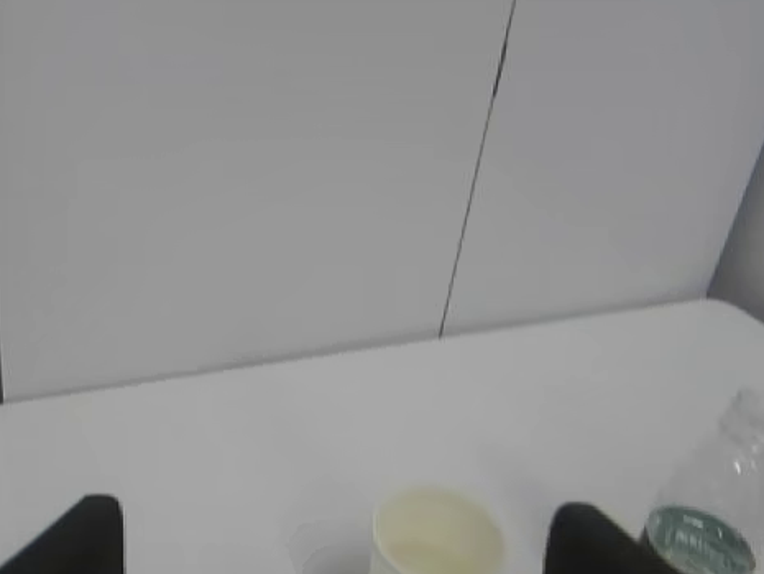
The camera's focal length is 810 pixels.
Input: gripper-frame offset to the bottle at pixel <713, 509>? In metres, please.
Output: Right by 0.205 metres / down by 0.184 metres / forward by 0.274 metres.
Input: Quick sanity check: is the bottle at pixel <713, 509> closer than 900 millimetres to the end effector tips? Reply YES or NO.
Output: YES.
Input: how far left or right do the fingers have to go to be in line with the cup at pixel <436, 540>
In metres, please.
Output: Right by 0.059 metres.
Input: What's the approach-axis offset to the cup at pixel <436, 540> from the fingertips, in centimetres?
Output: 29.4 centimetres.
